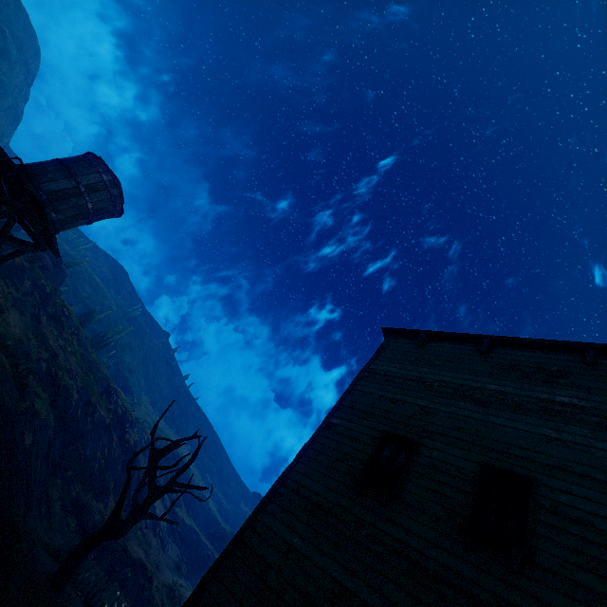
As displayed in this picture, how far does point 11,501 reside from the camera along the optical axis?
9.69 meters

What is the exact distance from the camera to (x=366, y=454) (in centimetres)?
670

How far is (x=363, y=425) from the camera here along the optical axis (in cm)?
743

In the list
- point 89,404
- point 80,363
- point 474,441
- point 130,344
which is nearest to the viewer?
point 474,441

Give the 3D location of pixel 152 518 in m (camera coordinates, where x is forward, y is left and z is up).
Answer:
(12.12, 6.04, -8.58)

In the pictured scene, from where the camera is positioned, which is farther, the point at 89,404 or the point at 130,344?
the point at 130,344

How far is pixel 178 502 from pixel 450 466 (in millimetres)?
48468

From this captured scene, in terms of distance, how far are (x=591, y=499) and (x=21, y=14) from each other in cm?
10411

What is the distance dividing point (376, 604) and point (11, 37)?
9753cm

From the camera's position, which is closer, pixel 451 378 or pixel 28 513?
pixel 451 378

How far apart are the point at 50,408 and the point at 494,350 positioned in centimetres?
2268

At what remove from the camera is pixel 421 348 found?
943 cm

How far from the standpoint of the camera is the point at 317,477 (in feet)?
21.5

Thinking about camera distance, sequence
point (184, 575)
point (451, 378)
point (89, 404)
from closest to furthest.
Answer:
point (451, 378)
point (89, 404)
point (184, 575)

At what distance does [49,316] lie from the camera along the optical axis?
2247cm

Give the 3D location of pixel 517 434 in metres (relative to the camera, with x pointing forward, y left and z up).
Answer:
(6.04, -4.26, -2.61)

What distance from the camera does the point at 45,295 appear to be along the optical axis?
23.3 metres

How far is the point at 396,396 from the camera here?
7945mm

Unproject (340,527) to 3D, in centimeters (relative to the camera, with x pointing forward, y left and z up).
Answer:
(550, -66, -407)

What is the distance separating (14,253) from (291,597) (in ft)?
45.0

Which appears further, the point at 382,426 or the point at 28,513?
the point at 28,513

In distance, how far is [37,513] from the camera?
1355 centimetres

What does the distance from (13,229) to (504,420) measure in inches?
2086
